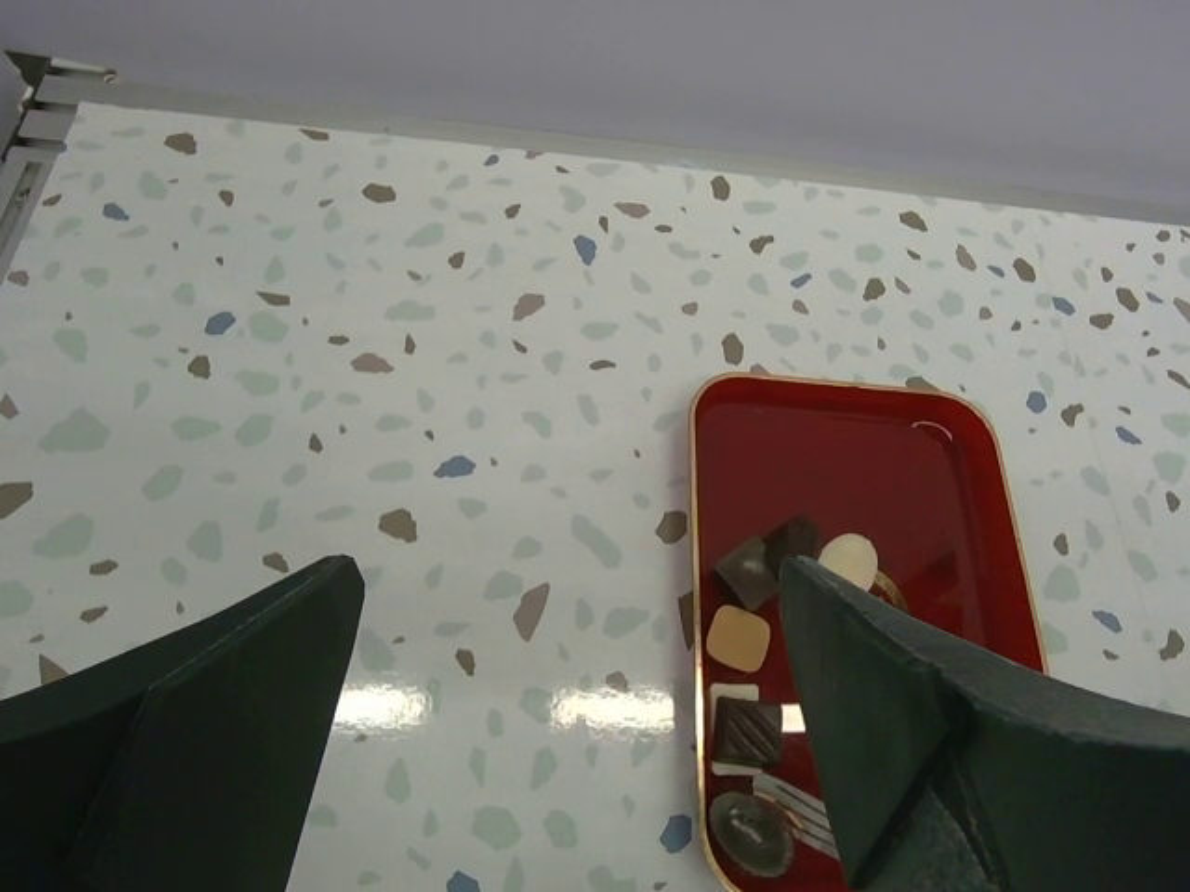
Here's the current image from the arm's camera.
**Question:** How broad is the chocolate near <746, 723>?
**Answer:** It's about 27 millimeters across.

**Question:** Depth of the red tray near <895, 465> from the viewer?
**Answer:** Approximately 390 millimeters.

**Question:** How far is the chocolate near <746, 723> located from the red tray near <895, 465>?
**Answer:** approx 170 millimeters

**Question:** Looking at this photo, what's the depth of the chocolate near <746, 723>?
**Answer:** It's 299 millimeters away.

